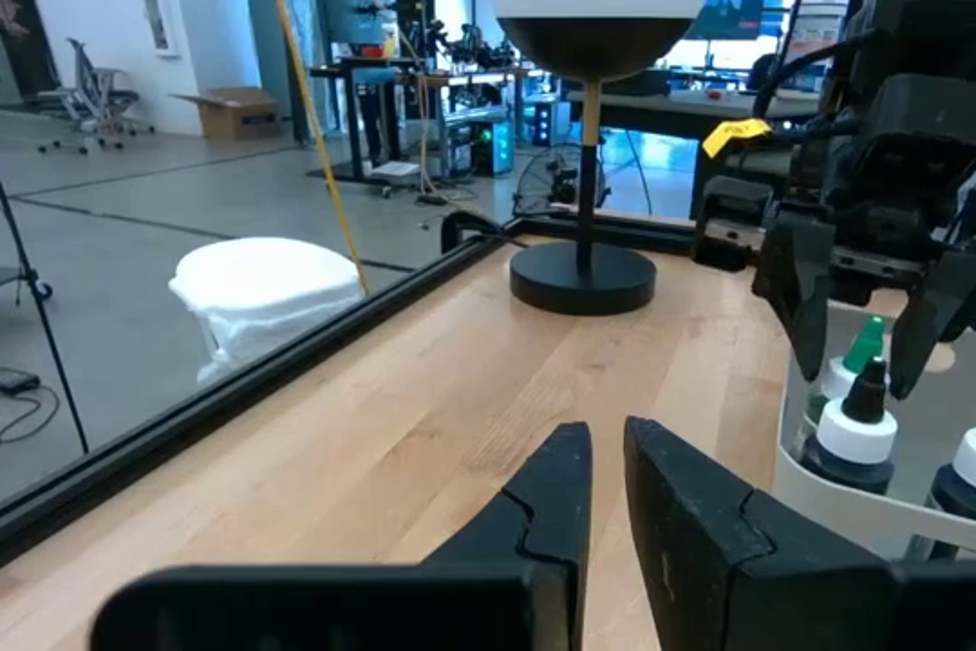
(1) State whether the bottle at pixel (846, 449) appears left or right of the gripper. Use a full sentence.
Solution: Horizontally, the bottle at pixel (846, 449) is offset from the gripper to the right.
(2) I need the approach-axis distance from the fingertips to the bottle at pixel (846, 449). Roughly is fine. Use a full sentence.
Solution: The approach depth from the fingertips to the bottle at pixel (846, 449) is about 106mm.
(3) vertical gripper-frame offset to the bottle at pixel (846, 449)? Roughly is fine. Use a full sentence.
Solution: Relative to where the jaws point in the wrist view, the bottle at pixel (846, 449) is 68mm down.
